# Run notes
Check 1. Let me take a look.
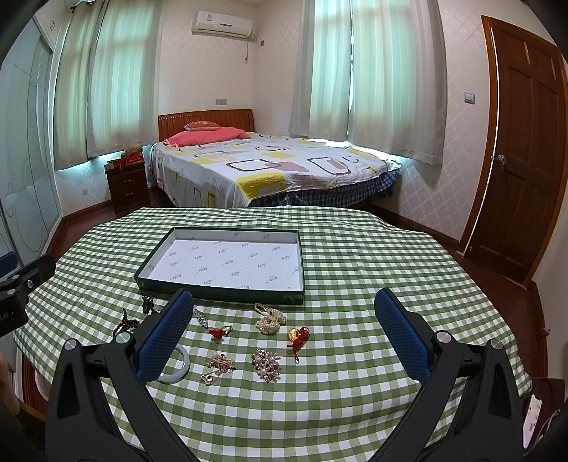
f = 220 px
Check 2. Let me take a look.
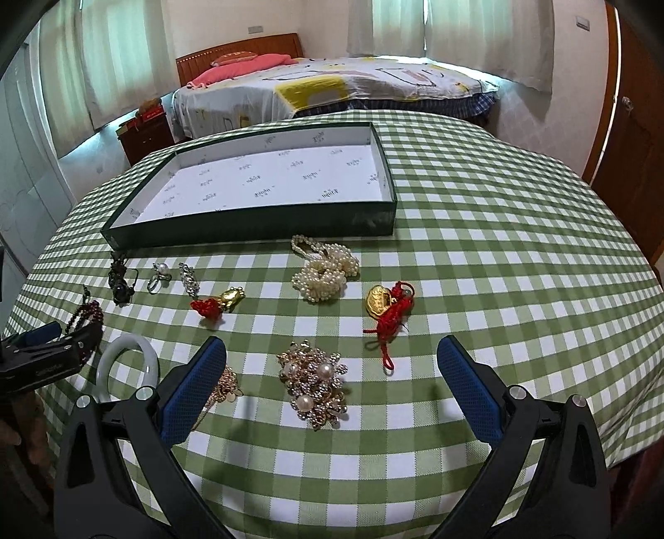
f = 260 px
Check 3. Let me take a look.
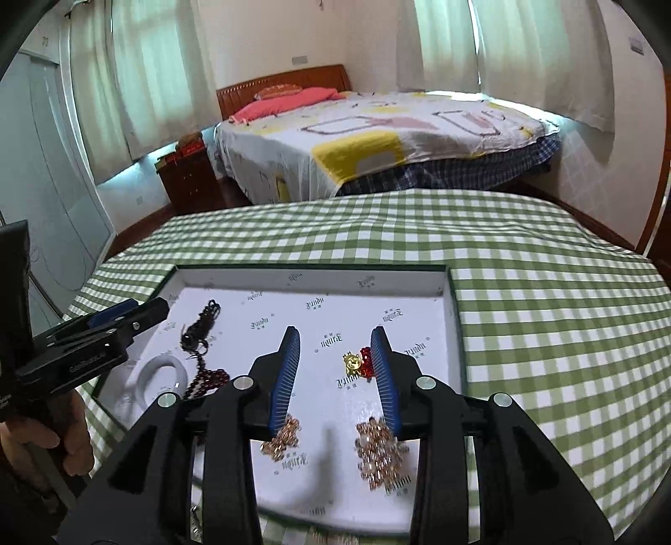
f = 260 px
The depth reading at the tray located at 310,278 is 0.26 meters.
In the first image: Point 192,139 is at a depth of 2.03 meters.
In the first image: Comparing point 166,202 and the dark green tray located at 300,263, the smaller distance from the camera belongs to the dark green tray located at 300,263.
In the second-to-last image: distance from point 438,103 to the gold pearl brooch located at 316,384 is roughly 1.17 meters
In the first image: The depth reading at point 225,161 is 1.09 meters.
